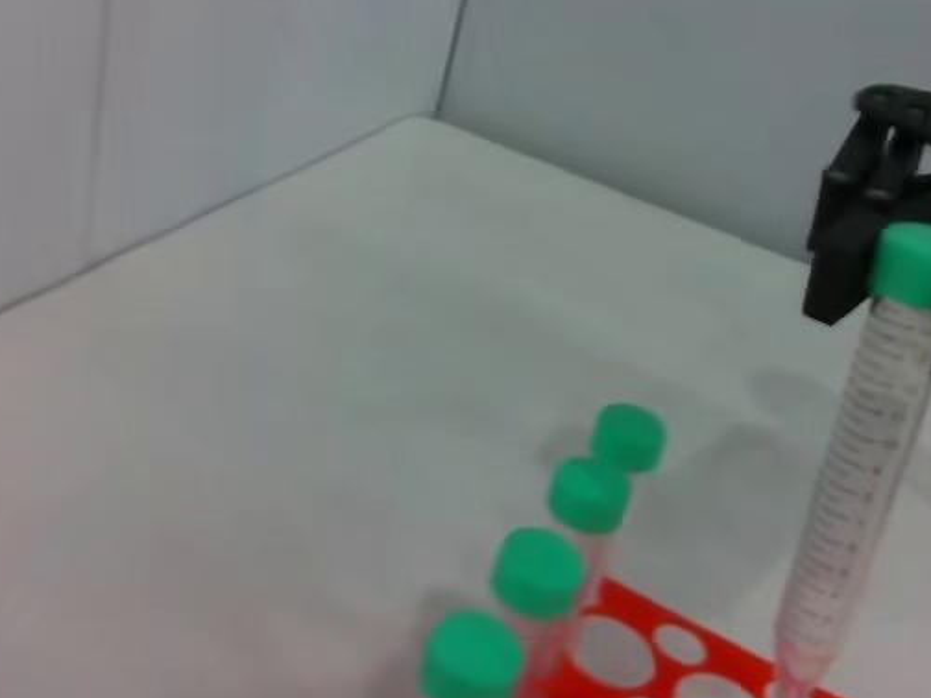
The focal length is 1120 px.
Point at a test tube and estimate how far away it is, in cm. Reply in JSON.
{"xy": [473, 658], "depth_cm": 22.6}
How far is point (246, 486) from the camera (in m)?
0.428
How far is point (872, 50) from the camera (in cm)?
73.5
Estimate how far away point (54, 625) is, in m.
0.349
